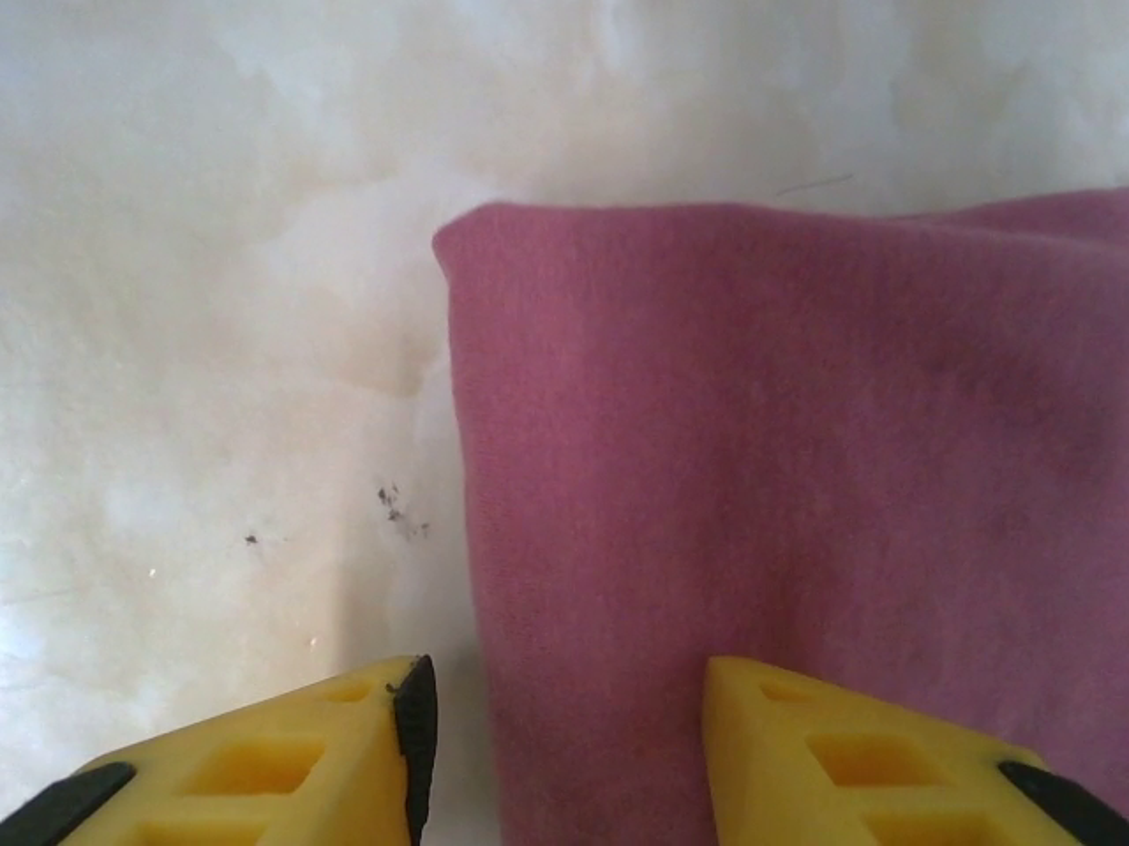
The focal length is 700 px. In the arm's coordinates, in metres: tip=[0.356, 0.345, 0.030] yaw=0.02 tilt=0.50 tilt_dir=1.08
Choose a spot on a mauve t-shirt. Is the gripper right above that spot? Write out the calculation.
Mauve t-shirt: pixel (794, 494)
Spot straight below the gripper: (560, 680)
Error right in the picture ~ 0.035 m
Error up in the picture ~ 0.025 m
Picture right, in the arm's axes = (cos(yaw), sin(yaw)) = (cos(0.02), sin(0.02)) = (1.000, 0.020)
Picture up, in the arm's axes = (-sin(yaw), cos(yaw)) = (-0.020, 1.000)
Move = error right * picture right + error up * picture up = 0.035 * (1.000, 0.020) + 0.025 * (-0.020, 1.000) = (0.035, 0.026) m
Target = tip + move = (0.356, 0.345) + (0.035, 0.026) = (0.391, 0.371) m
Distance to move = sqrt(0.035**2 + 0.026**2) = 0.044 m
Lined up (within 0.02 m)? 0.044 >= 0.02, so no
